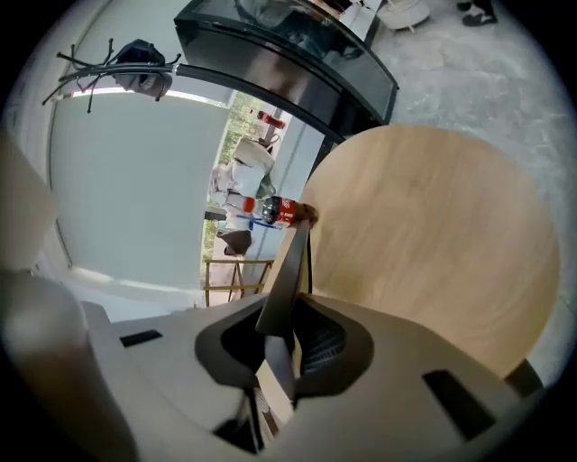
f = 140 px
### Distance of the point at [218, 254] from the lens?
Roughly 1.497 metres.

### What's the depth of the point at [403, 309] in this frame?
Roughly 0.126 metres.

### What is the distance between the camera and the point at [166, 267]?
Roughly 1.036 metres.

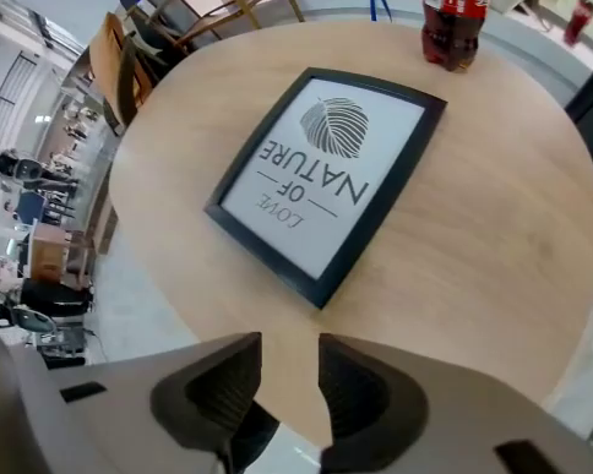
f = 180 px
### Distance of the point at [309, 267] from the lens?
Roughly 0.141 metres.

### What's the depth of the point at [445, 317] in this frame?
Roughly 0.102 metres.

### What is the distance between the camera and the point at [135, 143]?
Roughly 0.369 metres.

